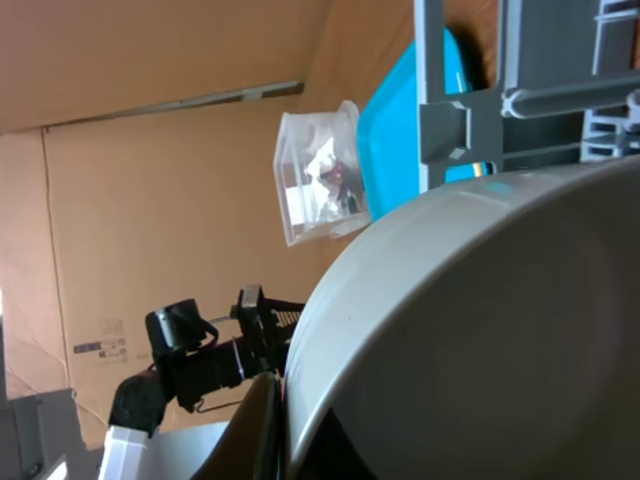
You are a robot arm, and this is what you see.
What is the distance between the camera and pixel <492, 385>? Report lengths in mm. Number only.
138
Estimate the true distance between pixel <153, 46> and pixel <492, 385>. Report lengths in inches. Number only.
30.3
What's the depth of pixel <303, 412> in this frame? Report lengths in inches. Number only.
2.7
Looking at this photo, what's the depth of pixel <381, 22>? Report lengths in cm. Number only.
53.0
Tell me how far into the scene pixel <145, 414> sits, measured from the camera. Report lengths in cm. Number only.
53.1
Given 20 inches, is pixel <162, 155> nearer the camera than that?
no
